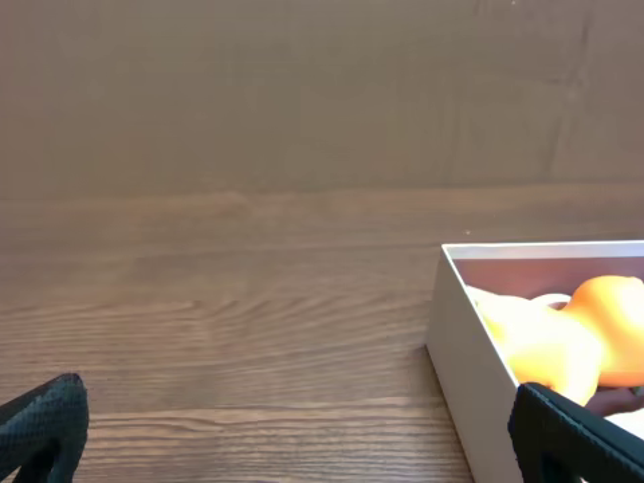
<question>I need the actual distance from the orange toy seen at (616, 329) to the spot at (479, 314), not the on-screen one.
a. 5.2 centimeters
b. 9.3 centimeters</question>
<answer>b</answer>
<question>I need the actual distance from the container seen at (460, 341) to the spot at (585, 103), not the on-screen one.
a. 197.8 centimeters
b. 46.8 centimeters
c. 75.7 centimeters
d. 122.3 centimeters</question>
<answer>b</answer>
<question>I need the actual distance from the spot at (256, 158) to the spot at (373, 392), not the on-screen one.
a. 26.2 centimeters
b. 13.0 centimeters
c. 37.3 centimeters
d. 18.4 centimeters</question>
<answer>c</answer>
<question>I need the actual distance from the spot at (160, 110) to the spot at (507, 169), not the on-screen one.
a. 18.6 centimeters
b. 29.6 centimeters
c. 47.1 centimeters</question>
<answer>c</answer>
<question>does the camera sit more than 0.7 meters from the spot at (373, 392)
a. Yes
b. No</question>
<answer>b</answer>
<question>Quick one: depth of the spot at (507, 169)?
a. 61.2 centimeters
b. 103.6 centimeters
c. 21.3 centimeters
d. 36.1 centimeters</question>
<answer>a</answer>
